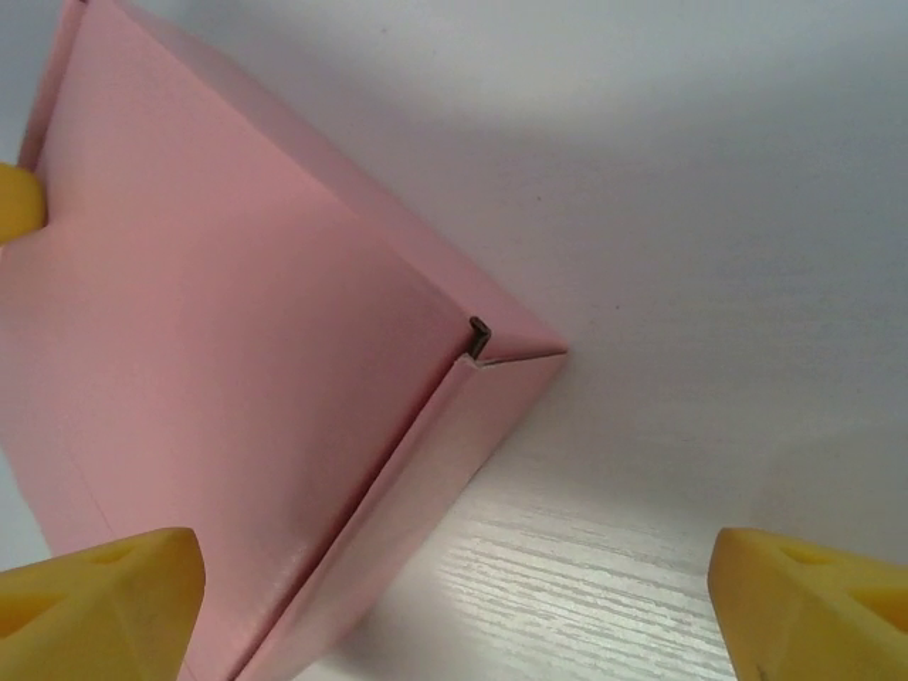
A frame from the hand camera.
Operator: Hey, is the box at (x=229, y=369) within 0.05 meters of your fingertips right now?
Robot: no
